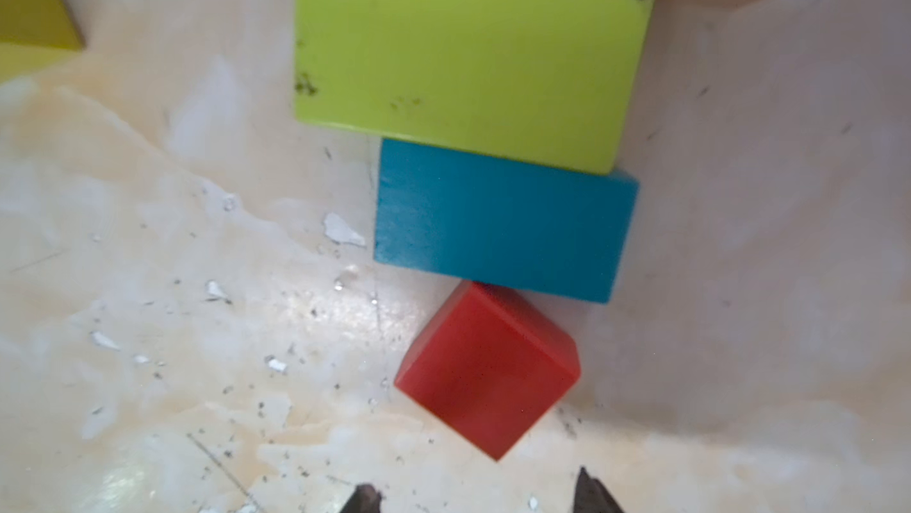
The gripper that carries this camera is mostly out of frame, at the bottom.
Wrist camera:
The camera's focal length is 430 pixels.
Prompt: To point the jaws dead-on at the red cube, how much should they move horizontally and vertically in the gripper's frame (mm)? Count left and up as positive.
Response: -2, 27

